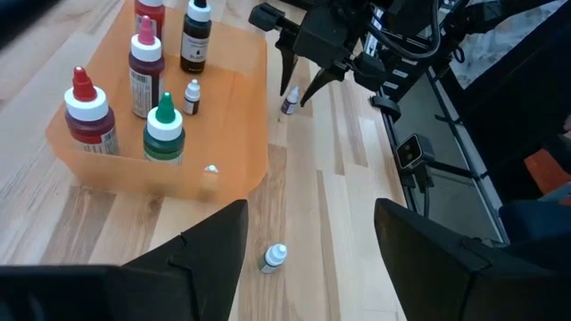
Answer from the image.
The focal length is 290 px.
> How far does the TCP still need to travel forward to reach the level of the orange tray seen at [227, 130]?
Around 27.8 cm
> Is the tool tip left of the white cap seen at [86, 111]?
No
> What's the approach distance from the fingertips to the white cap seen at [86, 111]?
Around 12.2 cm
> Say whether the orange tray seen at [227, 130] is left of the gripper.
Yes
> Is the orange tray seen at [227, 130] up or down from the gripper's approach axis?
Down
